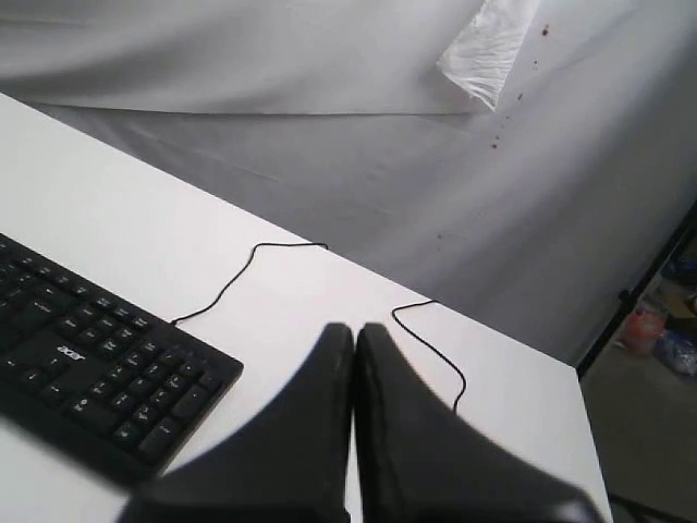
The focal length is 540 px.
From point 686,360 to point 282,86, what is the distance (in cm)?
273.3

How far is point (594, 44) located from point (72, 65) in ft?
3.586

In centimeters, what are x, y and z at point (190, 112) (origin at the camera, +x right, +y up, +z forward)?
(-36.0, 29.0, 122.9)

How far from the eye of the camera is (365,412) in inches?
3.51

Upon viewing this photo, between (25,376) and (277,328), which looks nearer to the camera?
(25,376)

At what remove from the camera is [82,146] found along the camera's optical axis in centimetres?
75.0

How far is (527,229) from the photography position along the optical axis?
4.061 ft

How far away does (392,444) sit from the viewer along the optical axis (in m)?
0.068

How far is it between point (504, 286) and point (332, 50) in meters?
0.677

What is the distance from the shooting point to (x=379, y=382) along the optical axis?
0.288ft

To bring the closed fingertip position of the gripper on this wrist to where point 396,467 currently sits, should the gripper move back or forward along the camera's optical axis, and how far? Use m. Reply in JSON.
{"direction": "back", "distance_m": 0.059}

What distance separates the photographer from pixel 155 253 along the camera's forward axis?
60.3 cm

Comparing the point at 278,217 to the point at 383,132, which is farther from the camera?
the point at 278,217

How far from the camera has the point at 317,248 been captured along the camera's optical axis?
0.758m

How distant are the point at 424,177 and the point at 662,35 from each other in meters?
0.541

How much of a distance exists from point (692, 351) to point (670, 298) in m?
0.430

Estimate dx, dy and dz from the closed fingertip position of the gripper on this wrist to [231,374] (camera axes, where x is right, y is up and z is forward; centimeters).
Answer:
(-10.0, -8.0, 33.7)

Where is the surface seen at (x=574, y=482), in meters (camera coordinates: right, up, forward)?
(0.227, -0.243, 0.544)

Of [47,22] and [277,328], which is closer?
[277,328]

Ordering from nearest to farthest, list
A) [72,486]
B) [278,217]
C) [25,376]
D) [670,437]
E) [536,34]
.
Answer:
[72,486] < [25,376] < [536,34] < [278,217] < [670,437]

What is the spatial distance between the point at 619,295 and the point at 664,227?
187 mm

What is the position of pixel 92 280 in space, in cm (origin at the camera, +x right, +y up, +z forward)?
(-24.9, -3.9, 52.5)

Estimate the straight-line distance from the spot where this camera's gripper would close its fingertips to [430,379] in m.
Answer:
0.502

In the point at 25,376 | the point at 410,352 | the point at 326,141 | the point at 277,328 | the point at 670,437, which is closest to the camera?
the point at 25,376

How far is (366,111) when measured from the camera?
46.90 inches

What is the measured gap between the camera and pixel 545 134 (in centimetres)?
116.2

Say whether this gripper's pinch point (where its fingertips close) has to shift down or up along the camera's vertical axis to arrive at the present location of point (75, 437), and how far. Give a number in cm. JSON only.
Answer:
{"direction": "down", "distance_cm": 9.9}
